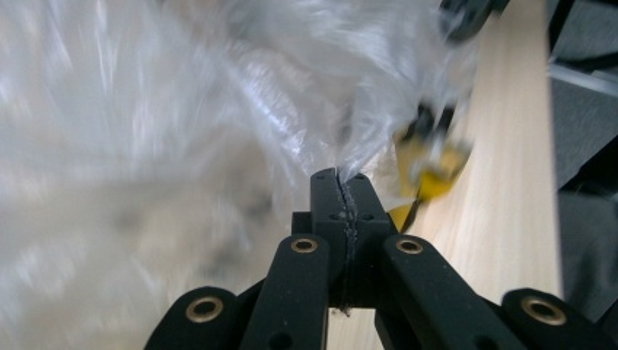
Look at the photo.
From the camera, how far is the spot at pixel (x=588, y=41)? 119.5 cm
What's the distance from my viewpoint to the spot at pixel (x=18, y=139)? 16.8 cm
closer one? the spot at pixel (x=152, y=28) / the spot at pixel (x=105, y=305) The spot at pixel (x=105, y=305)
For this image, determine the depth of the spot at pixel (x=522, y=200). 17.1 cm
What distance separates the spot at pixel (x=214, y=80) from the camera? 19.1 cm
